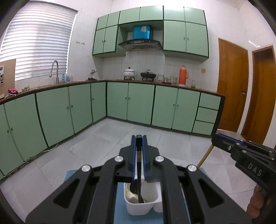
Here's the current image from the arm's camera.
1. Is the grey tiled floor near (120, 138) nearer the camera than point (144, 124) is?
Yes
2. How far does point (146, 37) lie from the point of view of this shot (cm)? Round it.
165 cm, roughly.
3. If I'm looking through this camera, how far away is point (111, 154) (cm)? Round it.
115 cm, roughly.
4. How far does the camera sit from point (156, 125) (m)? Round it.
Approximately 1.83 m.
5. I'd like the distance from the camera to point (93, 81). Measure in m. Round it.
That's 1.59 m.
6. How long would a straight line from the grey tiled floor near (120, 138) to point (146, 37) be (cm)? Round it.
187 cm or so.
